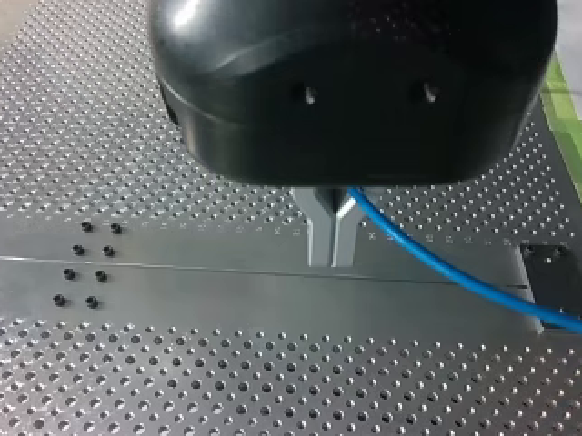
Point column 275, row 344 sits 49 centimeters from the camera.
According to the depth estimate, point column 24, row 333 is 49 centimeters from the camera.
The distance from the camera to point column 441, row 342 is 50 centimeters.
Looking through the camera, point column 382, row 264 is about 55 centimeters away.
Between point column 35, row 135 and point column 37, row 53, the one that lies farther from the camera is point column 37, row 53.
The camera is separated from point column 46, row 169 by 63 centimeters.
